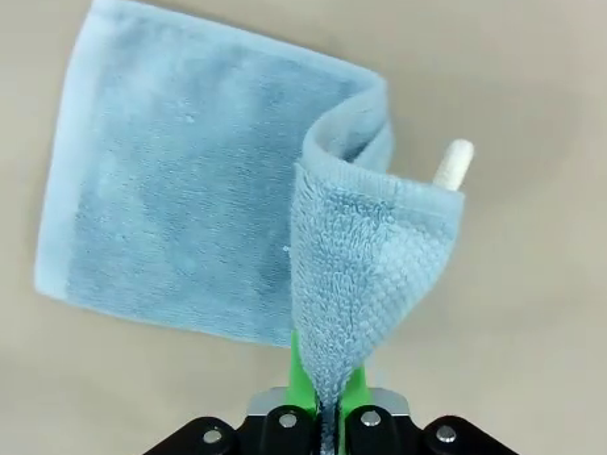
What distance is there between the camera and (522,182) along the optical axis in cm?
28.8

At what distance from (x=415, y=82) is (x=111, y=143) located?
0.171 m

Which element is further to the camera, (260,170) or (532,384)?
(532,384)

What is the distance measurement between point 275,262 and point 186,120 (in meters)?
0.096

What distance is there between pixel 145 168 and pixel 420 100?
15.8 centimetres

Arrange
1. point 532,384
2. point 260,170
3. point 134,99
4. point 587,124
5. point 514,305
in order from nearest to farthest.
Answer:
point 134,99
point 260,170
point 587,124
point 514,305
point 532,384

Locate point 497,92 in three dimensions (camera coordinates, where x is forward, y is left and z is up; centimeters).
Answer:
(26.6, -11.7, 8.2)

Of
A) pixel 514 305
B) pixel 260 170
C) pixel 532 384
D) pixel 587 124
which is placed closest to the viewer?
pixel 260 170

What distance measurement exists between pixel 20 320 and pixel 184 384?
117 millimetres

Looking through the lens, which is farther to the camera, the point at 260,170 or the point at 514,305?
the point at 514,305

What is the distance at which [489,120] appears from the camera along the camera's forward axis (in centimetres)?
27.0

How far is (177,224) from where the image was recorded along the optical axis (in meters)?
0.262

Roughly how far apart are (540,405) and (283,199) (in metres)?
0.295

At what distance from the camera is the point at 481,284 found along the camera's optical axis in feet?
1.012

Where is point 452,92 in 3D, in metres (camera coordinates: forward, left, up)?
(0.262, -0.086, 0.079)

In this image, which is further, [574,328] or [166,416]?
[574,328]

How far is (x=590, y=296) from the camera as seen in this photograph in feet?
1.089

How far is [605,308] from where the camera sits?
340 millimetres

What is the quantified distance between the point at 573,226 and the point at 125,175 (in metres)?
0.298

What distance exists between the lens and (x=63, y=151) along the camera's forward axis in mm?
239

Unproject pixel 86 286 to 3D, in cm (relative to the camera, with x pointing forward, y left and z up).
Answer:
(26.5, 13.0, -3.5)

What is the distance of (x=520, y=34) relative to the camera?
256 millimetres

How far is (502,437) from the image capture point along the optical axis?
1.208ft
